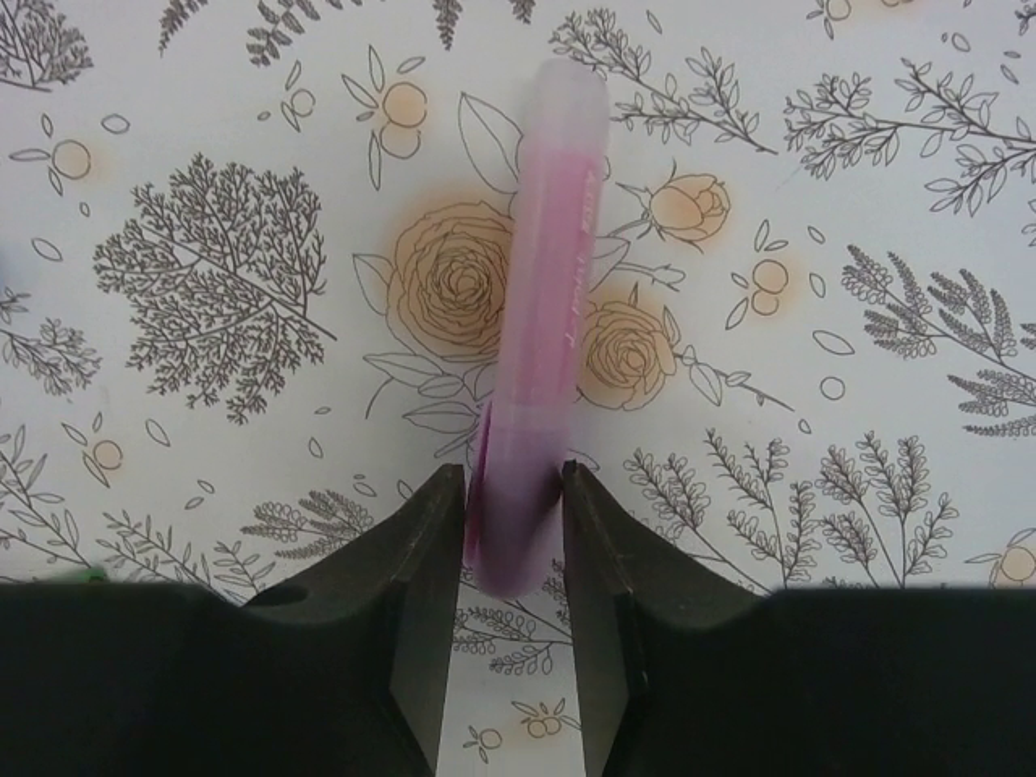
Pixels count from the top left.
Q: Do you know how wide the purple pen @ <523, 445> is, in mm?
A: 18
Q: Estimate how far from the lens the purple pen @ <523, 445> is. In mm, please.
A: 140
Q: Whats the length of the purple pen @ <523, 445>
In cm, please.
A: 12.6
